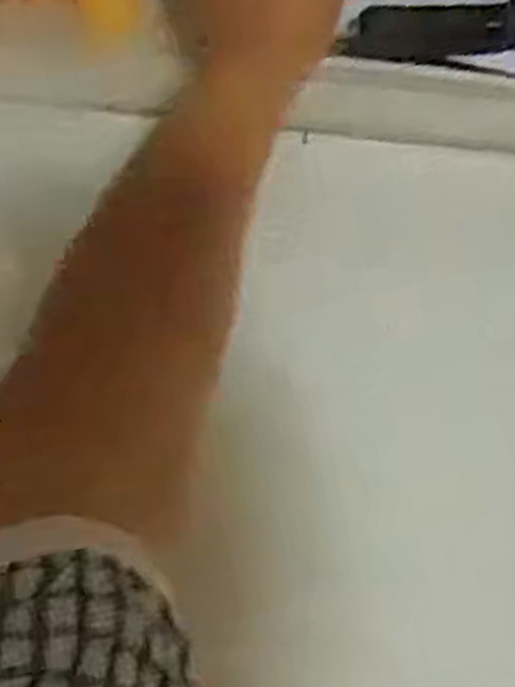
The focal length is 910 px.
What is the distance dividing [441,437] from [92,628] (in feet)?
1.08

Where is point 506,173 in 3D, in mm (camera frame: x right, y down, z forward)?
(159, -107, 587)

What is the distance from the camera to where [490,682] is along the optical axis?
41.9 centimetres

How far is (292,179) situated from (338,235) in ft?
0.14

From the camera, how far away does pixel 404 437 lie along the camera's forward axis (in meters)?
0.50

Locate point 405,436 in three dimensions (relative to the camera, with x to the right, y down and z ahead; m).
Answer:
(0.083, 0.052, 0.503)

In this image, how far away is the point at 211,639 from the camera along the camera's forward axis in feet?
1.39

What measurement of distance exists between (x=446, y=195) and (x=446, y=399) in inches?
5.48

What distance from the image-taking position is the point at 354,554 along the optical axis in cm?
45.8

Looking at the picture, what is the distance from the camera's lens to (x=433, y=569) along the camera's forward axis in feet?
1.49

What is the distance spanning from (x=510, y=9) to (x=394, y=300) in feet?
0.55

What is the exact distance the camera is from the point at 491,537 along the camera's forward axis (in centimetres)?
46.0

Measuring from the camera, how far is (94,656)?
0.20 metres

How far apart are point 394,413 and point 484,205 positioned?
6.30 inches

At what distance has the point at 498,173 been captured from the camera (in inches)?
23.11

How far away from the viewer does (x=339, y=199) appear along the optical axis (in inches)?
22.44

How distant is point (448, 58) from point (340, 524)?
10.27 inches

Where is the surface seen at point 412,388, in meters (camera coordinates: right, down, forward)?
(0.091, 0.027, 0.526)
